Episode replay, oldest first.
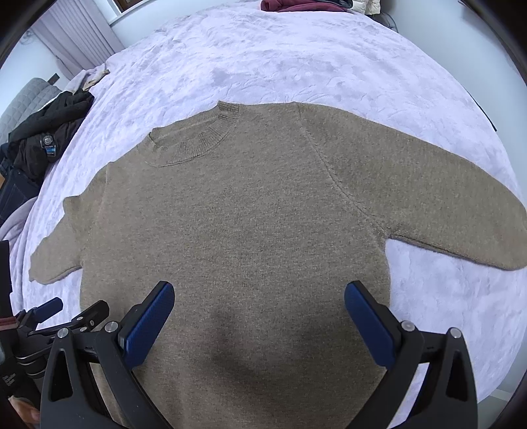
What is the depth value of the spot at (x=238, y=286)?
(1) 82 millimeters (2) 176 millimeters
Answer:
2
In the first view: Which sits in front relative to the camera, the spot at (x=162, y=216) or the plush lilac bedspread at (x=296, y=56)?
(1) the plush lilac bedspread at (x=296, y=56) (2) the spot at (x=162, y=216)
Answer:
2
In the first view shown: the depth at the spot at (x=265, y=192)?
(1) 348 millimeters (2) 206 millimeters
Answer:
2
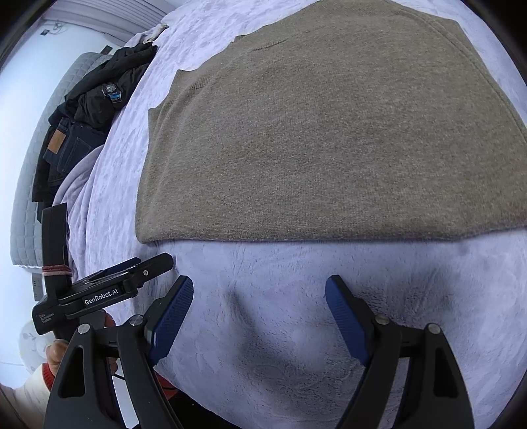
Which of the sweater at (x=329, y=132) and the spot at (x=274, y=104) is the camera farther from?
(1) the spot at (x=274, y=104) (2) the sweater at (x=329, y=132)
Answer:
1
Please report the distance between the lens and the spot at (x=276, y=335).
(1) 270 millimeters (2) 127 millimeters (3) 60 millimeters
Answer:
2
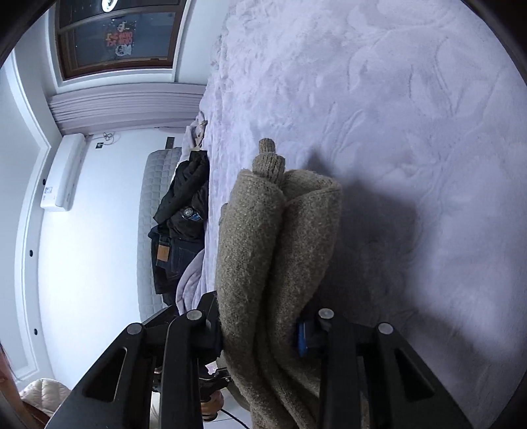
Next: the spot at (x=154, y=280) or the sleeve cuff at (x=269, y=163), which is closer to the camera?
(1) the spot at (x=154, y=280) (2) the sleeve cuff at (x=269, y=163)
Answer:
2
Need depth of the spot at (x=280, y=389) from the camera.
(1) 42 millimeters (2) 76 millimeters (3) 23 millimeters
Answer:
2
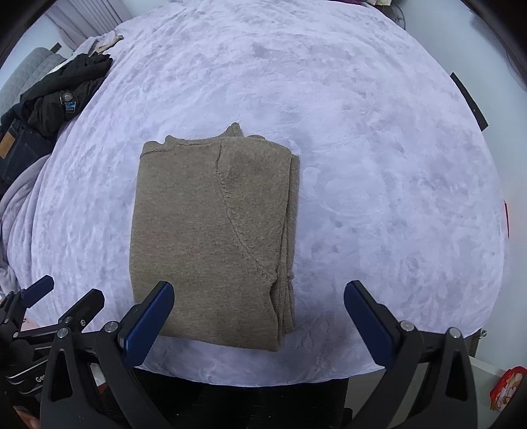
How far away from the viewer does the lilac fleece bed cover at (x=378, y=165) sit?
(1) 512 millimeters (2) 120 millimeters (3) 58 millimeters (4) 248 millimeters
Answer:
4
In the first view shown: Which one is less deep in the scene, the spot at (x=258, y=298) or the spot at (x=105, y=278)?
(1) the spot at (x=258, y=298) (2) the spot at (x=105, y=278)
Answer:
1
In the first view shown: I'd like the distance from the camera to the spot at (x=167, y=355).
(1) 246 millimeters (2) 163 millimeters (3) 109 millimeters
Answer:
2
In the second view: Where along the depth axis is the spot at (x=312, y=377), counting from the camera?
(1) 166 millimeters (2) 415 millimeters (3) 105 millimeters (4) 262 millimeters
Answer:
3
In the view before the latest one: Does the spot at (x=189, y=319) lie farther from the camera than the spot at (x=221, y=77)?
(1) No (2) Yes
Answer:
1
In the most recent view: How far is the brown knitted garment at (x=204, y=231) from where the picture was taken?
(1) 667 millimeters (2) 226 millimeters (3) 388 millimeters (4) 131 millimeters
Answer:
2
